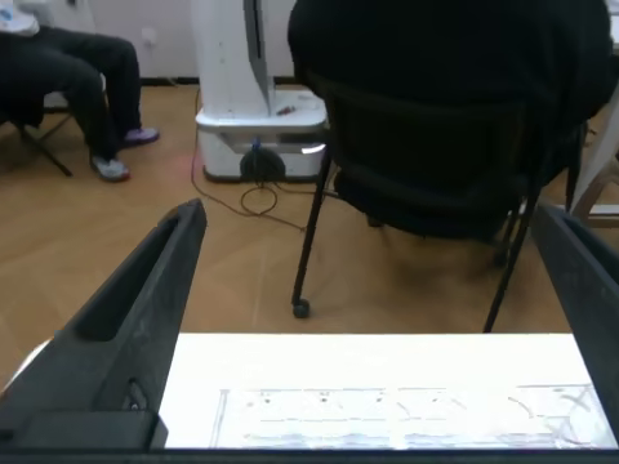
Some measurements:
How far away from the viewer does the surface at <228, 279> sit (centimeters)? Close to 144.0 cm.
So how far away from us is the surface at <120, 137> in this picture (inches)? Its depth is about 86.6 in.
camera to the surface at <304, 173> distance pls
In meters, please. Close to 1.894 m.
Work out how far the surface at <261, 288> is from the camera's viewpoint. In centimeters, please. That's 140.1 cm.
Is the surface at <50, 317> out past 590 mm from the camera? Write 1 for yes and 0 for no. 1
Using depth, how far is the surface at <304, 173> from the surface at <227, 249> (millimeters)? It comes to 545 mm.
